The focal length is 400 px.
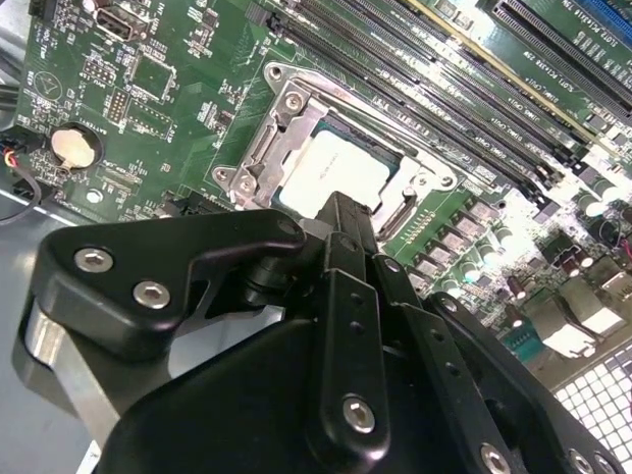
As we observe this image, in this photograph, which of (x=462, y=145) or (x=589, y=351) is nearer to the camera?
(x=462, y=145)

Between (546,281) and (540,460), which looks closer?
(540,460)

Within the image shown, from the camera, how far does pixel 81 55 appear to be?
0.17m

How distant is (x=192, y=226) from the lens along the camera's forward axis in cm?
9.1

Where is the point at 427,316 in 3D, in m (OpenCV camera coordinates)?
(0.028, 0.020, 0.100)

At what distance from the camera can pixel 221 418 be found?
0.06 meters

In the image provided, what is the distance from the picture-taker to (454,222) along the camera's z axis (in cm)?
20.5

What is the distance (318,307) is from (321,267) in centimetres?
1.7

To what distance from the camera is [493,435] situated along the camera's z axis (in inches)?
2.80

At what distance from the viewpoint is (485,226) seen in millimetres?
210

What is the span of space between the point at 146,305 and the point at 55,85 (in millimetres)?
164

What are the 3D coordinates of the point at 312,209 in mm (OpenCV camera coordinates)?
(-2, -14, 200)

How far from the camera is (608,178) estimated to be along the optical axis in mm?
191

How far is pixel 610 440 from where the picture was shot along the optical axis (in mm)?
188

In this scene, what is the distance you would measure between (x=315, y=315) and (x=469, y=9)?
0.14 metres

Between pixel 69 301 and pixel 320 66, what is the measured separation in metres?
0.14

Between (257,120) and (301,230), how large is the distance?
0.295 feet

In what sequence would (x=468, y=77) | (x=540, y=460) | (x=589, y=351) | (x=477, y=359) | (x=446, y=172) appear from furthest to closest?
(x=589, y=351), (x=446, y=172), (x=468, y=77), (x=477, y=359), (x=540, y=460)

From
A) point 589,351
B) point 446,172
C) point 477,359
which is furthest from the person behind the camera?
point 589,351

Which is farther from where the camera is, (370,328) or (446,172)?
(446,172)

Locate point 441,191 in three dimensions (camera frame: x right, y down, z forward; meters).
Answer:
(0.062, -0.023, 0.199)

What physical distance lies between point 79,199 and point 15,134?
0.04 meters

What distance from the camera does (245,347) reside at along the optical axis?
0.248 feet
